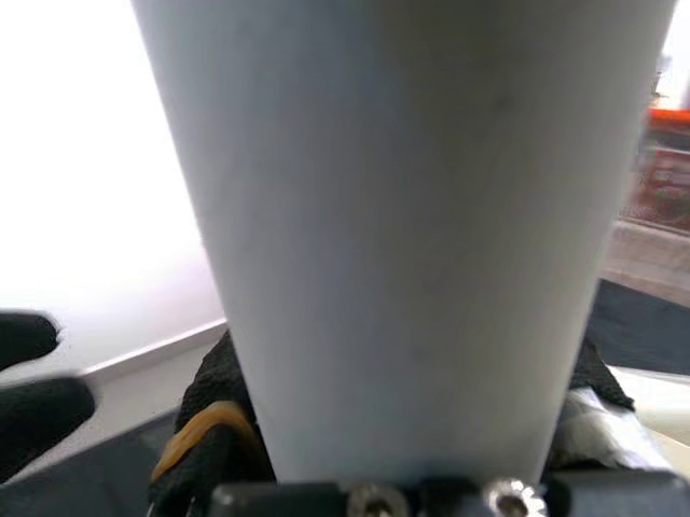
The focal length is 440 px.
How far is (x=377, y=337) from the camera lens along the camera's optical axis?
2.10 inches

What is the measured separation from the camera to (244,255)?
2.16 inches

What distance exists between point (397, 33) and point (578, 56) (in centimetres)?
1.7

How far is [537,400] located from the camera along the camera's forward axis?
63 mm

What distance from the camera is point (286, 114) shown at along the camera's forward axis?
43 mm

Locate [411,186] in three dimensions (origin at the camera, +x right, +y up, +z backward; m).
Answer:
(0.007, 0.007, -0.044)

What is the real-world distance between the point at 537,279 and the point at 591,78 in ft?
0.072

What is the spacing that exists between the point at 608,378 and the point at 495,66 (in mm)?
64

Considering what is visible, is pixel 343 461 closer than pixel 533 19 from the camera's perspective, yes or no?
No

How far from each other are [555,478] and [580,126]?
4.5 cm

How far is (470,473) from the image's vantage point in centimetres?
6.4

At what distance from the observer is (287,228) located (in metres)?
0.049

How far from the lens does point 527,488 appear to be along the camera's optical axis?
58 millimetres

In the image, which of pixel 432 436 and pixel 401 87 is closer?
pixel 401 87

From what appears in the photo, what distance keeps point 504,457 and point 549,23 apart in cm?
5.8

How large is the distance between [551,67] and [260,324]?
45 millimetres

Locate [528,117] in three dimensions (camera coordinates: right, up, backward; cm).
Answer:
(1.8, 1.3, -4.1)

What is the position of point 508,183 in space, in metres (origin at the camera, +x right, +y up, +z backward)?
(0.017, 0.007, -0.044)

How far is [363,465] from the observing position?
65mm

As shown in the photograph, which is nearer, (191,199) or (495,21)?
(495,21)

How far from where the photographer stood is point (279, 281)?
54 mm
